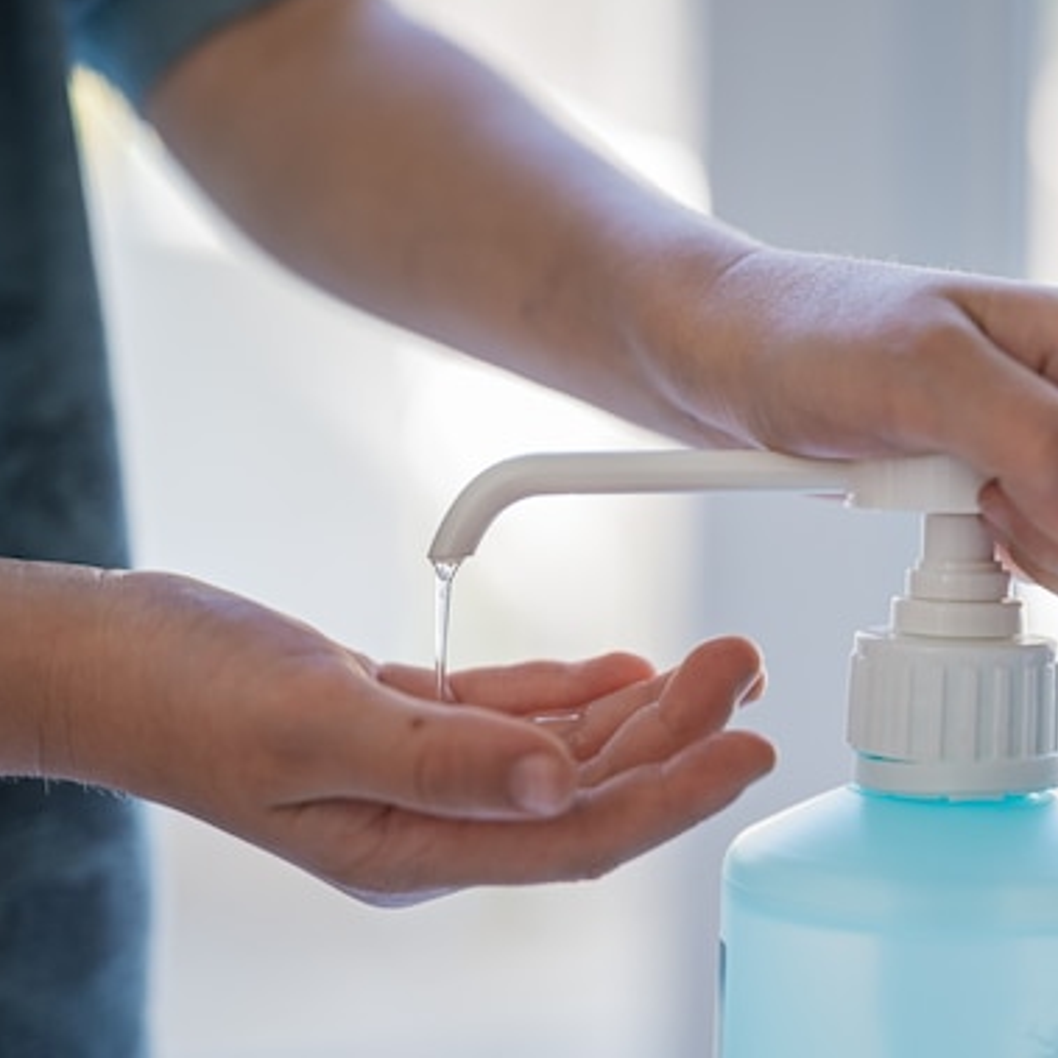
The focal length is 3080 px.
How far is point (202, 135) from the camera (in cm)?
67.2
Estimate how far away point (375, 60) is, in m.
0.657
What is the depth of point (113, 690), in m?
0.497
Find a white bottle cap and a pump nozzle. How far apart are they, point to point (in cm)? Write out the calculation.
White bottle cap: at (956, 682), depth ~ 52.3 cm
Pump nozzle: at (702, 478), depth ~ 52.5 cm
Difference in the image plane ~ 5.5 cm
Depth difference = 52.5 - 52.3 = 0.2 cm
Total distance = sqrt(difference in the image plane**2 + depth difference**2) = sqrt(5.5**2 + 0.2**2) = 5.5 cm
